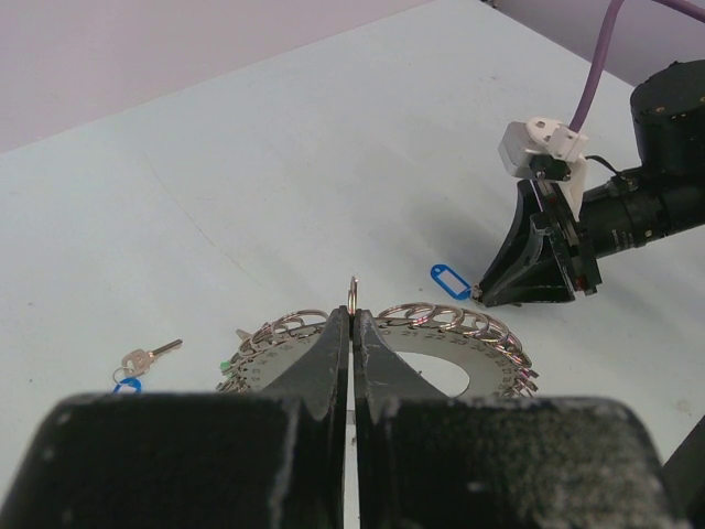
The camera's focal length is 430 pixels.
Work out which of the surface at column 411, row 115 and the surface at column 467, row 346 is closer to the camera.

The surface at column 467, row 346

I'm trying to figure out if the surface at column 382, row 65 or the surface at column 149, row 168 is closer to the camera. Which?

The surface at column 149, row 168

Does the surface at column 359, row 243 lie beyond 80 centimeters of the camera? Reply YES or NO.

NO

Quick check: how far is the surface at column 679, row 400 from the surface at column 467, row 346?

33.1 centimeters

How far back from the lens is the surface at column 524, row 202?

37.0 centimeters

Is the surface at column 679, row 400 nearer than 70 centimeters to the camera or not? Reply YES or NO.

YES

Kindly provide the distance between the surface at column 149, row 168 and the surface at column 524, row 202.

42.9 centimeters

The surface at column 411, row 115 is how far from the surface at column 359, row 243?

23.8 centimeters

